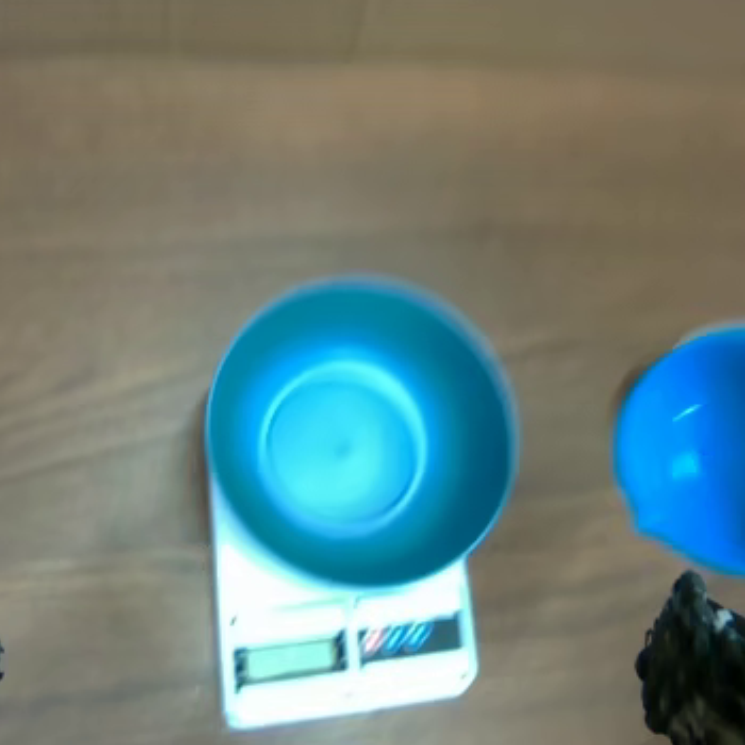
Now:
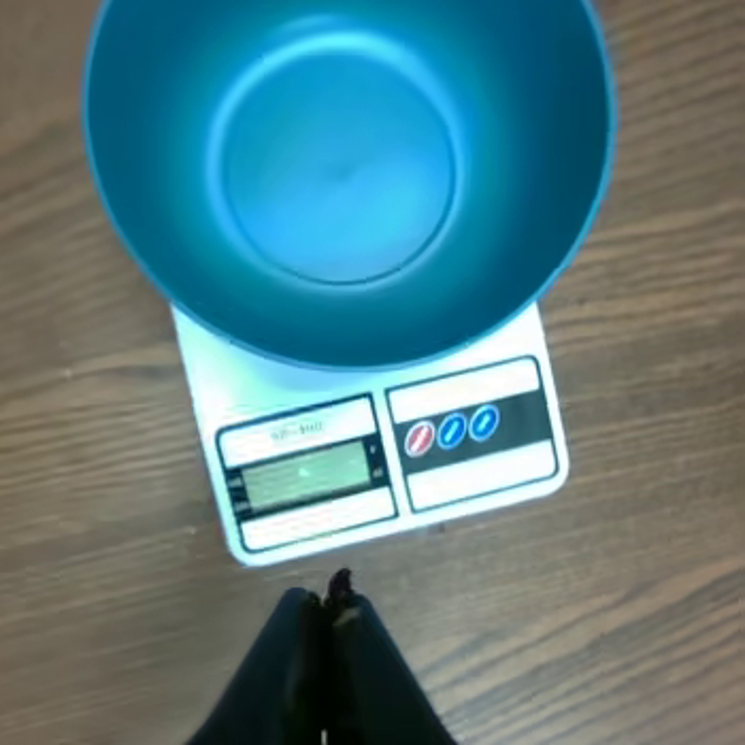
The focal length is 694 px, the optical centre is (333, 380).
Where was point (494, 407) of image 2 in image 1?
[427, 623]
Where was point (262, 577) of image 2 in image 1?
[242, 735]
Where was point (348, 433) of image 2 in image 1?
[324, 628]
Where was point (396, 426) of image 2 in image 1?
[359, 627]
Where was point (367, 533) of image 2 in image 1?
[325, 708]
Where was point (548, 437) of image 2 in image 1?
[461, 649]
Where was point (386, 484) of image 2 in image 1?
[345, 670]
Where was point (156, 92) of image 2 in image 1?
[241, 391]
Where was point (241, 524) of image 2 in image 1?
[238, 688]
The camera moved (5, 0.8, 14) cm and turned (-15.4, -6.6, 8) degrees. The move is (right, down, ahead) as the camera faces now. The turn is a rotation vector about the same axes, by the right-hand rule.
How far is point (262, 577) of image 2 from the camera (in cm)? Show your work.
In image 1: (242, 735)
Lens distortion: small
With the camera's turn undone = (242, 735) rotated by (15.4, 6.6, -8) degrees = (360, 526)
Parallax in x = 360 - 262 = 98 px
Pixels from centre = 360 - 333 = 27 px
Depth = (focal length * move right - pixels from centre * move ahead) / parallax = (694 * 5 - 27 * 14) / 98 = (3470 - 378) / 98 = 3092 / 98 = 31.6 cm
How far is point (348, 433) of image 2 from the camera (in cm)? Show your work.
In image 1: (324, 628)
Lens distortion: small
With the camera's turn undone = (324, 628) rotated by (15.4, 6.6, -8) degrees = (423, 427)
Parallax in x = 423 - 348 = 75 px
Pixels from centre = 423 - 333 = 90 px
Depth = (focal length * move right - pixels from centre * move ahead) / parallax = (694 * 5 - 90 * 14) / 75 = (3470 - 1260) / 75 = 2210 / 75 = 29.5 cm
